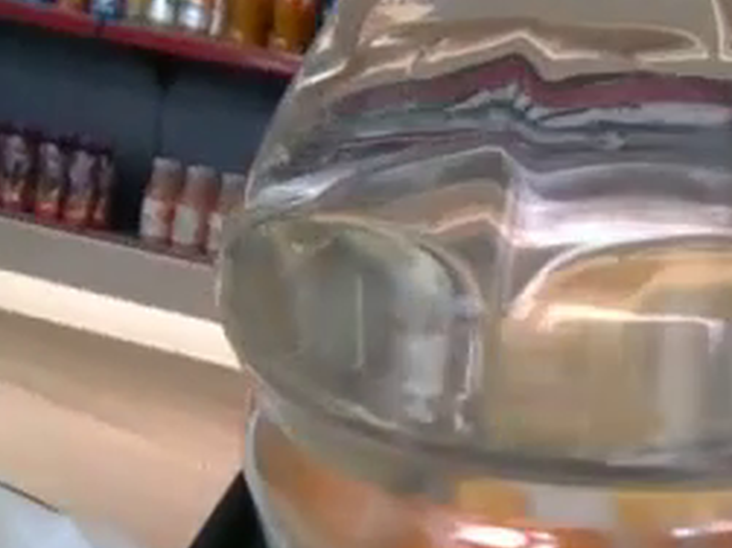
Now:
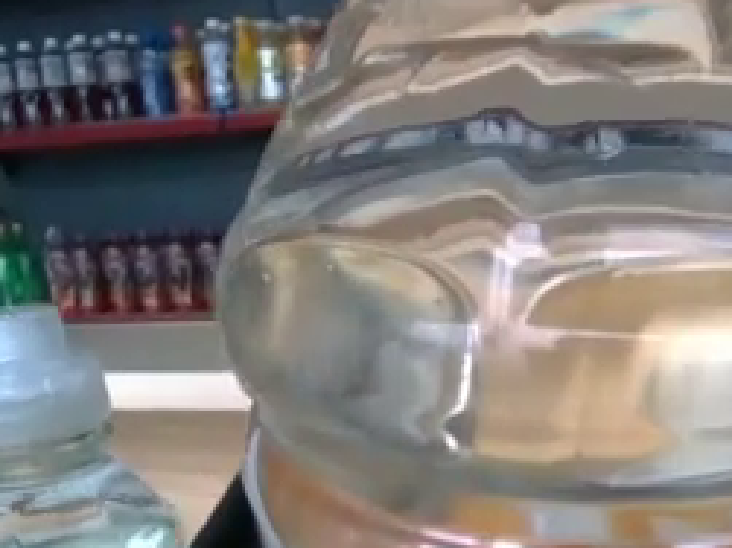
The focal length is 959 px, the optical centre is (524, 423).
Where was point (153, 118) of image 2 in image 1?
[26, 1]
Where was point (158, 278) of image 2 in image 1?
out of view
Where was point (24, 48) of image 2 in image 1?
out of view
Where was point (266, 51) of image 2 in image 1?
out of view
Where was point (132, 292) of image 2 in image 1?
out of view
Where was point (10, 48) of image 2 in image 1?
out of view
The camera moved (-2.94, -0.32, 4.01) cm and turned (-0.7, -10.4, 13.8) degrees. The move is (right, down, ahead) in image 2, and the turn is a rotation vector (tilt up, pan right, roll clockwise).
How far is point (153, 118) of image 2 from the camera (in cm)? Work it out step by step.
In image 1: (26, 1)
Lens distortion: small
With the camera's turn undone = (26, 1) rotated by (0.7, 10.4, -13.8) degrees = (149, 123)
Disparity in y = 123 - 118 = 5 px, too small to triangulate
Depth ~ 189.1 cm
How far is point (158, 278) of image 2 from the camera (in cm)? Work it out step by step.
In image 1: out of view, so can't triangulate
Depth ~ 198.3 cm
